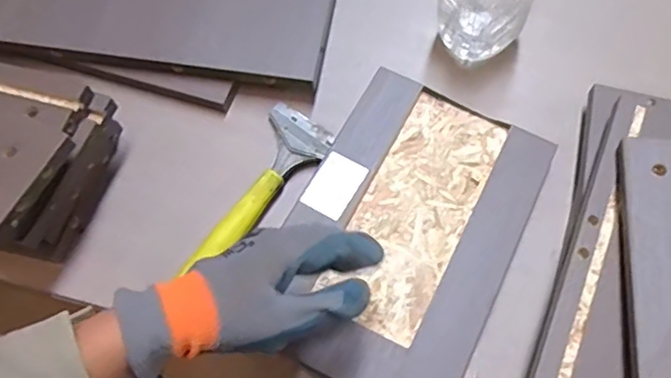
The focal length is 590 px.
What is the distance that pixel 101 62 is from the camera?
62.5 cm

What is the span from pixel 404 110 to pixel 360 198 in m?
0.11

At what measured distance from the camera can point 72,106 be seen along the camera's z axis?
0.55 m

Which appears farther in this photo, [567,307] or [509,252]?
[509,252]

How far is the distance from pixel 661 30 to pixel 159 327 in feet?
2.10

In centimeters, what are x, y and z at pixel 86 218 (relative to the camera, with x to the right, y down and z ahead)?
(-24.1, 2.9, 59.4)

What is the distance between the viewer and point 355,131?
57.9 cm

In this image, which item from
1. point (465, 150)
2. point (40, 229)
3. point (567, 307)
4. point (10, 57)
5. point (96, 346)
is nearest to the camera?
point (96, 346)

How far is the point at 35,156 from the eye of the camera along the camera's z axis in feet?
1.61

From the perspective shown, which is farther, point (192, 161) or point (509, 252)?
point (192, 161)

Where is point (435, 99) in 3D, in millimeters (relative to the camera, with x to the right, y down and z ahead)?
(105, -93, 603)

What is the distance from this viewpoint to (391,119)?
1.932 feet

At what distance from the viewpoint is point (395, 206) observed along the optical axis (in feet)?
1.82

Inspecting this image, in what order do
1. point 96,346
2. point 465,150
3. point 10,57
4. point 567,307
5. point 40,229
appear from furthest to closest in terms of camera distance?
point 10,57
point 465,150
point 40,229
point 567,307
point 96,346

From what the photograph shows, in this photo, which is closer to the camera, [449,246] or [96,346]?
[96,346]

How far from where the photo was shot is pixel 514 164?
0.56m

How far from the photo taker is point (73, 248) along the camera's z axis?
0.58 m

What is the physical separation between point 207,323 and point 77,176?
0.30 metres

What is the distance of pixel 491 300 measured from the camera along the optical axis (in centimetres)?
51.0

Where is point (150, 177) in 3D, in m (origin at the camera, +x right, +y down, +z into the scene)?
(-0.187, -0.011, 0.614)

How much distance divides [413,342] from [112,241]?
0.30 metres

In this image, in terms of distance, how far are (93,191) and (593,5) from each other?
59.3 cm

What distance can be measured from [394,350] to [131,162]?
0.33 metres
